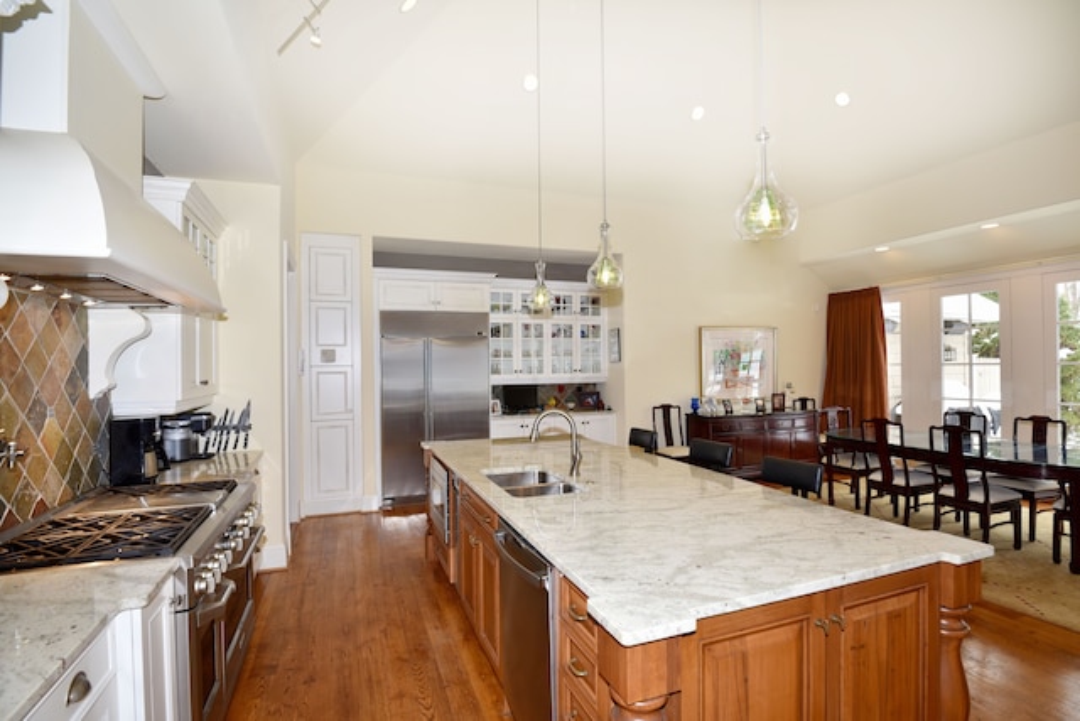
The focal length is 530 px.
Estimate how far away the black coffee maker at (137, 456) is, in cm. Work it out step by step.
Edge pixels: (138, 417), (138, 484)
Physical size ≈ 32.2 cm
Apparent size = 484 − 417 = 67 px
Depth = focal length × physical size ÷ apparent size = 530 × 32.2 ÷ 67 = 254.7 cm
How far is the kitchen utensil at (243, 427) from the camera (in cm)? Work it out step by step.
Edge pixels: (246, 401), (246, 449)
Physical size ≈ 32.5 cm
Apparent size = 449 − 401 = 48 px
Depth = focal length × physical size ÷ apparent size = 530 × 32.5 ÷ 48 = 358.9 cm
